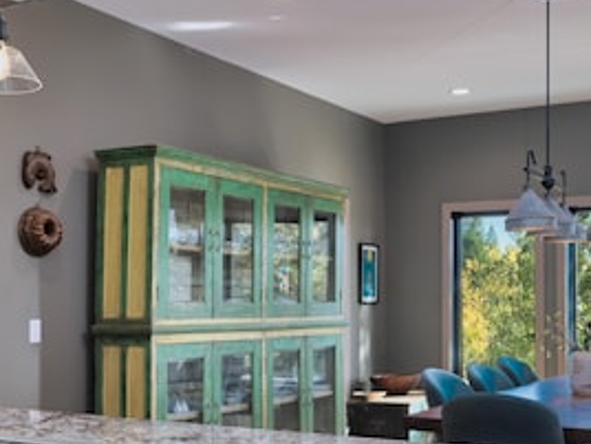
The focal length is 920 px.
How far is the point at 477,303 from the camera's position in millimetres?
7311

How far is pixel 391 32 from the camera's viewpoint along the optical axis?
16.6ft

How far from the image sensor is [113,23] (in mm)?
4657

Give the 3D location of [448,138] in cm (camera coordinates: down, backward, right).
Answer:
(-65, -745, 120)

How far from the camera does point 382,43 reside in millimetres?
5268

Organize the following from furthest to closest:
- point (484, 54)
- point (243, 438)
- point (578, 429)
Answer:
point (484, 54), point (578, 429), point (243, 438)

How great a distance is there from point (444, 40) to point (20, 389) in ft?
9.75

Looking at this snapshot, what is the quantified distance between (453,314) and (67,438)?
18.3 feet

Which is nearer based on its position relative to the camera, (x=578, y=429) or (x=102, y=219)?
(x=578, y=429)

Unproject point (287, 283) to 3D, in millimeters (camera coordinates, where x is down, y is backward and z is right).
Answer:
(354, -5249, -49)

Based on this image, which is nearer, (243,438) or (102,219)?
(243,438)

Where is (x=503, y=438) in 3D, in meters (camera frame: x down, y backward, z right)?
(0.70, -3.02, 0.67)

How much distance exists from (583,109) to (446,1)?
281 cm

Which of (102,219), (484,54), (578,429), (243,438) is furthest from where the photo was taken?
(484,54)

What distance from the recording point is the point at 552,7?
4.77 m

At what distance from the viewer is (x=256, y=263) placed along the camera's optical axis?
4.90 m

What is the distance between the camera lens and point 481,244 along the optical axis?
738 cm

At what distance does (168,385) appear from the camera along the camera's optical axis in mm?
4138

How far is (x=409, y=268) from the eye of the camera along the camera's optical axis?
752 cm

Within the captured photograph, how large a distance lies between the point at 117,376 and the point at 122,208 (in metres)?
0.78

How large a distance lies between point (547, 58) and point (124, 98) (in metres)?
2.60

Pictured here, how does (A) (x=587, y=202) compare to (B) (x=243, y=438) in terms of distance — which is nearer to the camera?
(B) (x=243, y=438)

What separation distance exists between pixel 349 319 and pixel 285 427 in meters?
1.71
